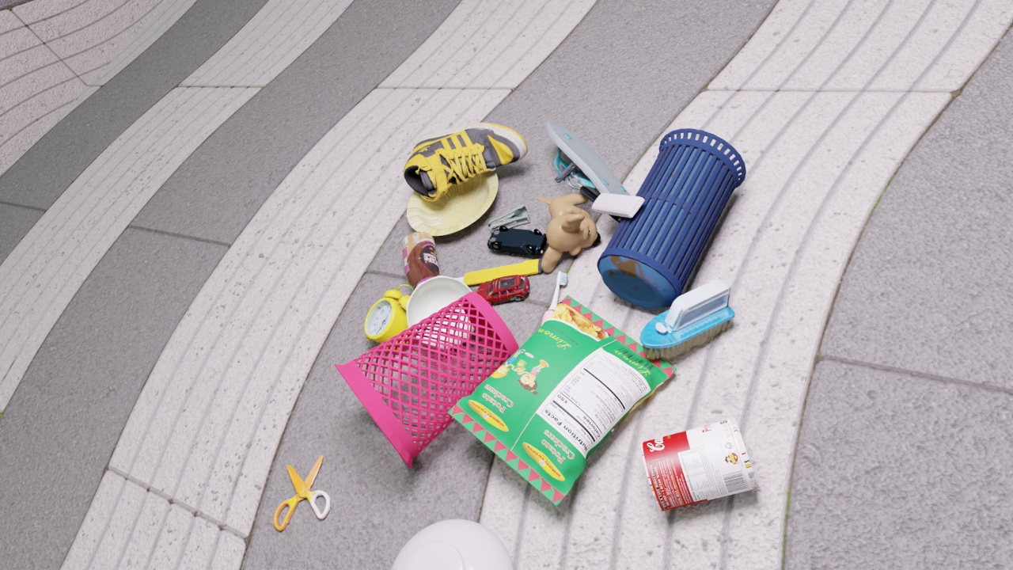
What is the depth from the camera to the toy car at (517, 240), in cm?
124.1
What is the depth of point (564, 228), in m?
1.133
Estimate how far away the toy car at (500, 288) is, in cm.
119.3
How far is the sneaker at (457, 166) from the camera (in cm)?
131.9
